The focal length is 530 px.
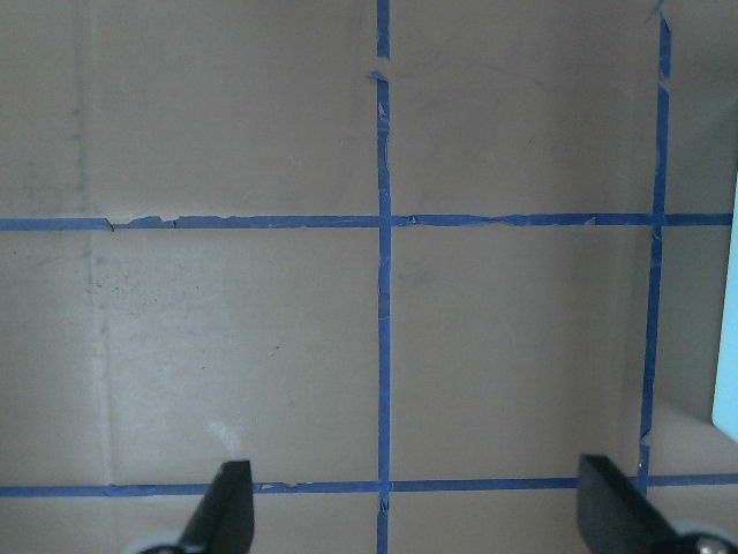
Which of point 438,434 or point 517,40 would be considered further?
point 438,434

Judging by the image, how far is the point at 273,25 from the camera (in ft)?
1.432

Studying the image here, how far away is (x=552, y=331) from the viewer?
0.473m

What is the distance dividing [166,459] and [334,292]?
216 millimetres

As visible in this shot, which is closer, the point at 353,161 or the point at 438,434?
the point at 353,161

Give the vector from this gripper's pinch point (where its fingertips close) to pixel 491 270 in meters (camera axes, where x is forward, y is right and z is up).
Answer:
(0.305, 0.090, 0.062)

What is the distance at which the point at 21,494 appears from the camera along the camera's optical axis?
0.482m

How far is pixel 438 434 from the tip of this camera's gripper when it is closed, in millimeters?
337

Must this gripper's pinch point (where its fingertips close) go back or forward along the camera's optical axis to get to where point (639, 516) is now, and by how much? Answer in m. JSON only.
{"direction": "back", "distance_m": 0.047}

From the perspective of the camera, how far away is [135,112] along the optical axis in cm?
44.3

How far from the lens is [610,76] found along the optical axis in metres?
0.447

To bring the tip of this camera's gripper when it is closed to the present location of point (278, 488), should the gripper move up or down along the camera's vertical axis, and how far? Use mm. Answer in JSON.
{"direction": "down", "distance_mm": 136}

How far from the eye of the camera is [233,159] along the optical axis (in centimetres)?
44.9

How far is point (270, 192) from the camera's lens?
453 millimetres

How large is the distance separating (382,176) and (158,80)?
0.659 ft

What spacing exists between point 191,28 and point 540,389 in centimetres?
42.9

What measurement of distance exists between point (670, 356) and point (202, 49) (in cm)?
48.4

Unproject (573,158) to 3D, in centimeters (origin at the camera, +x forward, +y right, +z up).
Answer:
(45.5, 16.9, 9.8)

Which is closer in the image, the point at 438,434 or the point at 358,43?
the point at 358,43

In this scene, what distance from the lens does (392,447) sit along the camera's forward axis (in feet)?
1.584

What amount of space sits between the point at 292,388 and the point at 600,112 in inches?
14.04

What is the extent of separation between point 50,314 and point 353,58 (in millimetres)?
341

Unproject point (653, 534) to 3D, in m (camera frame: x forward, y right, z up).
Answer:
(0.109, 0.057, -0.054)

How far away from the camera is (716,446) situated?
490mm

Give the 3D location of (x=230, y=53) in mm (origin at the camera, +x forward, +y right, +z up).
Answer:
(439, -120, 181)
